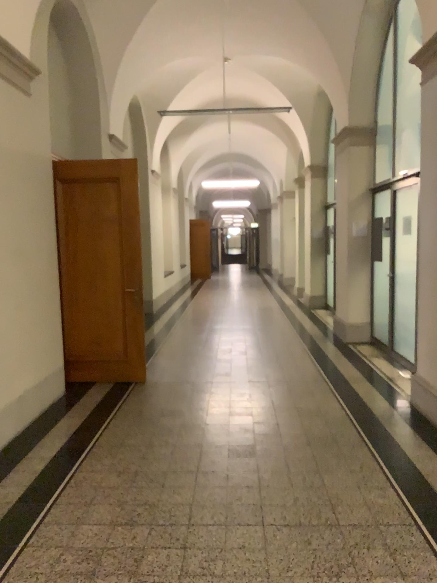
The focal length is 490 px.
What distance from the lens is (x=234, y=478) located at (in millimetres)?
3094

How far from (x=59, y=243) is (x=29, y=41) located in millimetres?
1781

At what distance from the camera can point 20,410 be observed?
3898 mm

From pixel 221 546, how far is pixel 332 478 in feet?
3.13

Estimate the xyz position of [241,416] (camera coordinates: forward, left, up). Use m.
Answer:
(4.13, -0.18, -1.07)

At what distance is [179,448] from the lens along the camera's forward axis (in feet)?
11.6

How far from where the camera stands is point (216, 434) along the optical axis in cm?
377

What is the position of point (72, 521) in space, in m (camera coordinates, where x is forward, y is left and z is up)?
(2.66, 0.80, -1.26)

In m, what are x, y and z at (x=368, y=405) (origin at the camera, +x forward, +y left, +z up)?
(4.38, -1.34, -1.03)

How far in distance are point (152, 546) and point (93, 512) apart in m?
0.49

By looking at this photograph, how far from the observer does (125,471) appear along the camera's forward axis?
3215 mm

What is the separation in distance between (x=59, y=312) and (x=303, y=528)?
126 inches

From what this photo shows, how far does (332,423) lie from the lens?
396 centimetres

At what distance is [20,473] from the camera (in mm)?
3209

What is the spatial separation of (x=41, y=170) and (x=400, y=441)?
3.78m

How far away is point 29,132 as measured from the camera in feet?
13.6

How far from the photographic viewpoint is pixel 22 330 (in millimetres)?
3996

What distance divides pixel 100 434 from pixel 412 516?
230cm
